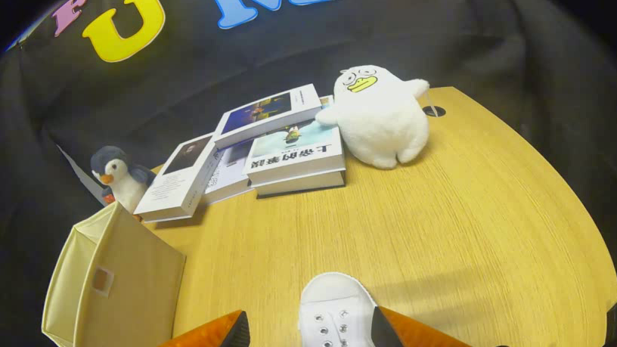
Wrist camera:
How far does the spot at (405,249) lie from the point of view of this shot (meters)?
0.287 m

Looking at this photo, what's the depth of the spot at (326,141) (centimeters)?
41.2 cm

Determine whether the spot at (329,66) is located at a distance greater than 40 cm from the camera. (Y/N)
Y

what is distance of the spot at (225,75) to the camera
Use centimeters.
70.3 cm

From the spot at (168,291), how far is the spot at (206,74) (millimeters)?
703 mm

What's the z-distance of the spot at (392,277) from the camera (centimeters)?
26.3 cm

